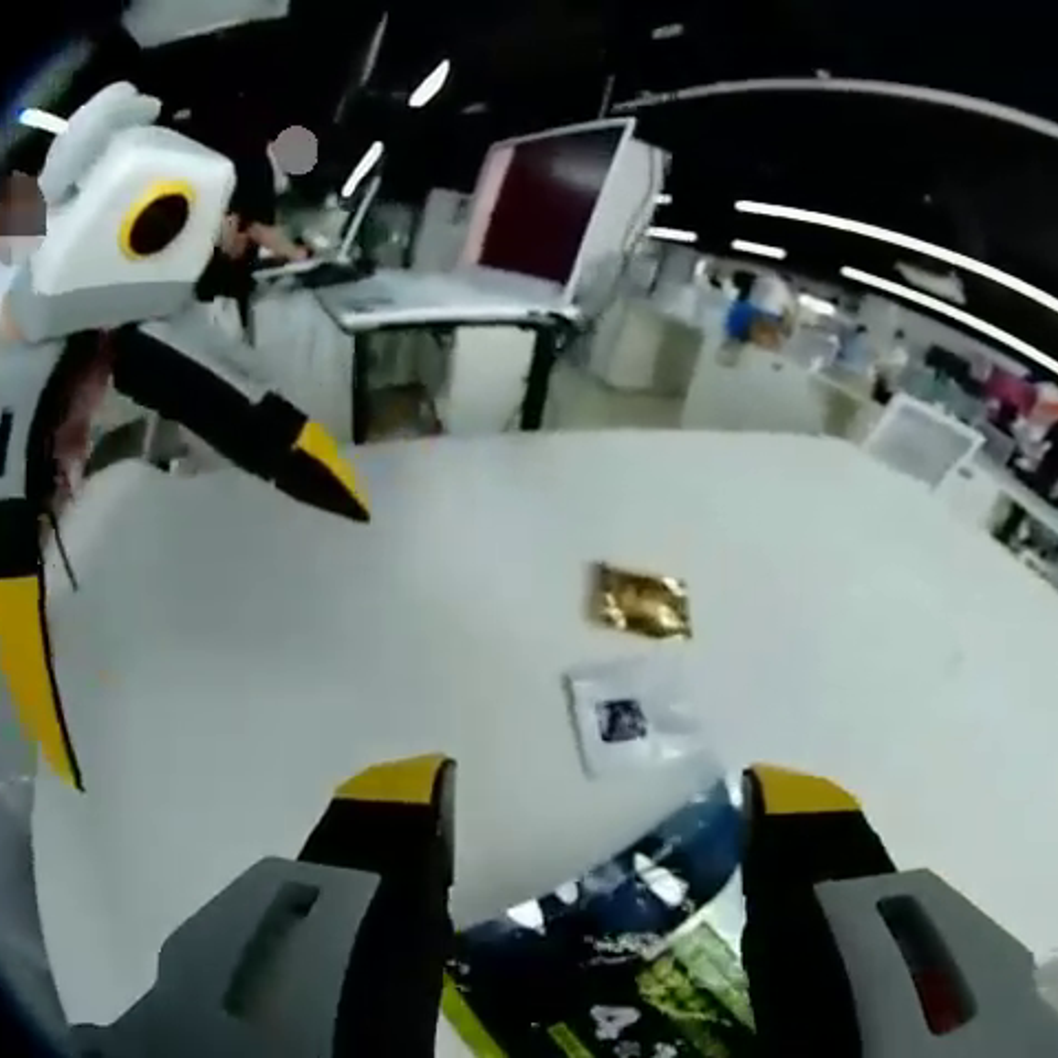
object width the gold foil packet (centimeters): 6.2
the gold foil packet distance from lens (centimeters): 28.5
